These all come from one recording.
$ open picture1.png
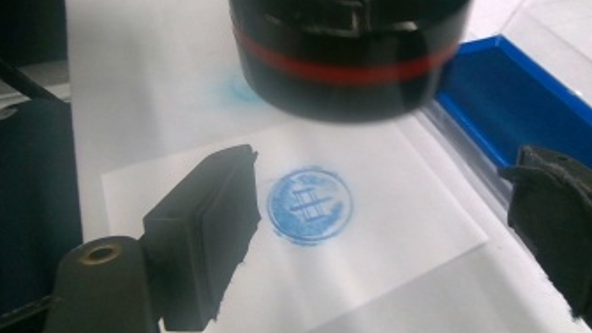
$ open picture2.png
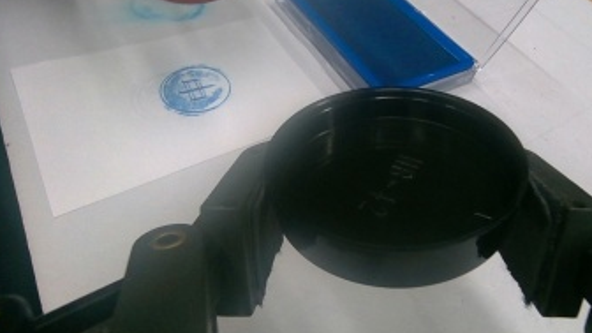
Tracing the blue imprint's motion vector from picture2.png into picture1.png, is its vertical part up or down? down
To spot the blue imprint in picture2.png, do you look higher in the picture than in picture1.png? yes
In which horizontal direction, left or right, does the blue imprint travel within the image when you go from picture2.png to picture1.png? right
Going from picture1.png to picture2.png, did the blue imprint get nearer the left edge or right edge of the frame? left edge
